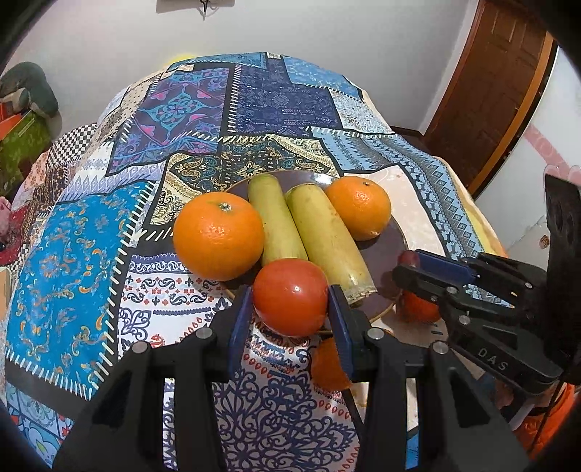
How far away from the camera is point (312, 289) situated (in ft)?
0.355

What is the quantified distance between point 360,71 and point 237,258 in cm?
169.6

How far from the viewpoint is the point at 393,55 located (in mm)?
1133

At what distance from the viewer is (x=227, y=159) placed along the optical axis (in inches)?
11.32

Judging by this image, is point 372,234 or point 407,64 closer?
point 372,234

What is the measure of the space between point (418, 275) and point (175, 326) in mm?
179

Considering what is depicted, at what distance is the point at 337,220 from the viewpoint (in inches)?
6.62

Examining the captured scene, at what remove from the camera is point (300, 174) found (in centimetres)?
26.2

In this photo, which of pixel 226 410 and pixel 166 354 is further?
pixel 226 410

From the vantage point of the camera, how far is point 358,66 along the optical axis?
1196 millimetres

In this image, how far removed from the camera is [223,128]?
32.0 cm

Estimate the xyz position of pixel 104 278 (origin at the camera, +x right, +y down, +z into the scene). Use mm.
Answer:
(-172, 41, 148)

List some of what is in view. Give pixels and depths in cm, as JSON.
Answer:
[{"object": "tomato", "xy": [291, 296], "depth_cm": 10.5}]

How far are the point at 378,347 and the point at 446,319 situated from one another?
65 mm

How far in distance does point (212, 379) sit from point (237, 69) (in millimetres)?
532

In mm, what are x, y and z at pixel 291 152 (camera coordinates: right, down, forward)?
(0, -121, 316)

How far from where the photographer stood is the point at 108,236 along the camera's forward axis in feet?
0.582

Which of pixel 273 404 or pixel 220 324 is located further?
pixel 273 404
